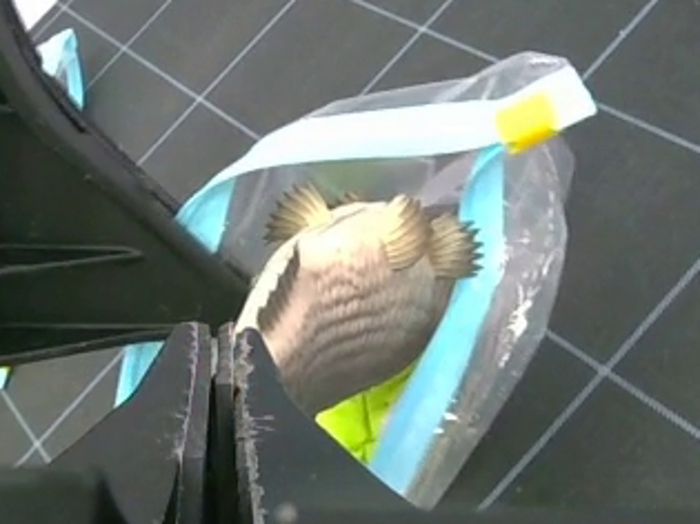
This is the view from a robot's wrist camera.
What's the depth of the bag located at 507,252 in this frame?
Options: 22.3cm | 6.9cm | 3.8cm | 12.4cm
Answer: 22.3cm
how far the fish located at 352,285 from the bag located at 507,252
Options: 9.6cm | 4.4cm | 2.0cm
Answer: 4.4cm
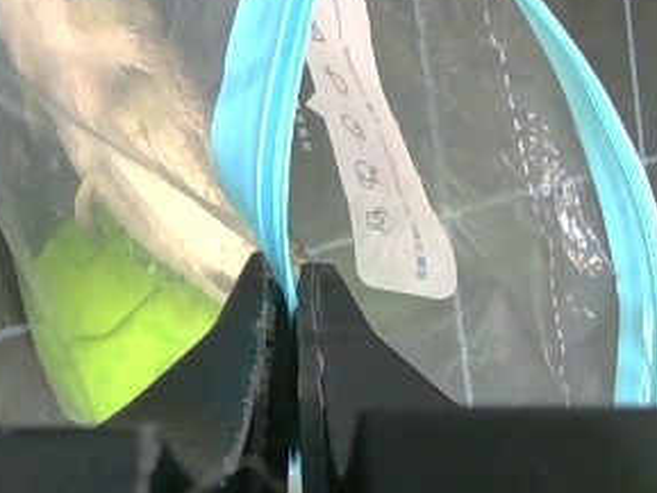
What's the depth of the teal zipper located at 292,10 in this frame?
Options: 12.5cm | 3.0cm | 6.2cm
Answer: 12.5cm
how far the teal zipper located at 292,10 from pixel 453,73
Options: 11.8cm | 94.5cm | 23.7cm | 47.3cm
Answer: 23.7cm
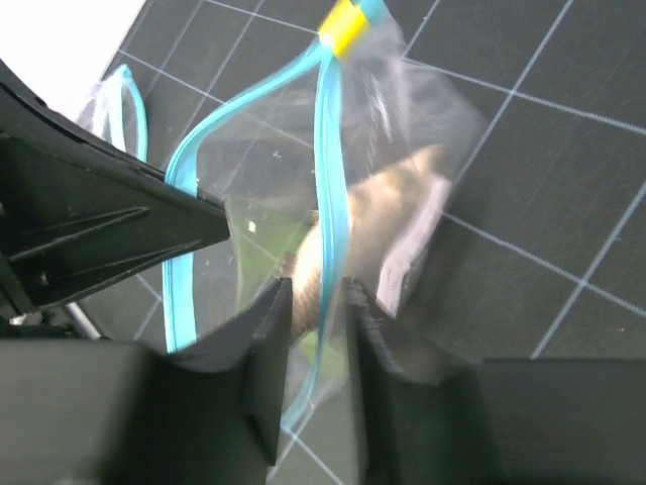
What's the depth of pixel 188,33 in this frame?
Options: 31.0cm | 19.1cm | 11.8cm | 50.2cm
Answer: 50.2cm
how far the yellow slider located at 344,27 from pixel 547,83
Options: 12.1cm | 22.0cm
Answer: 22.0cm
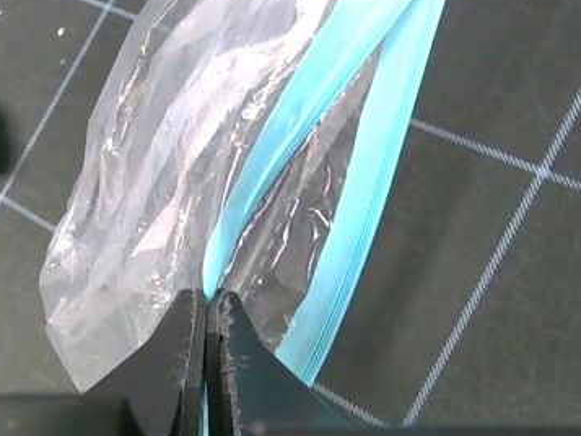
What's the depth of pixel 10,187 in this frame?
Options: 10.9cm | 18.0cm | 29.9cm | 6.6cm
Answer: 29.9cm
how far pixel 83,113 from pixel 10,187
Options: 8.4cm | 5.2cm
Answer: 5.2cm
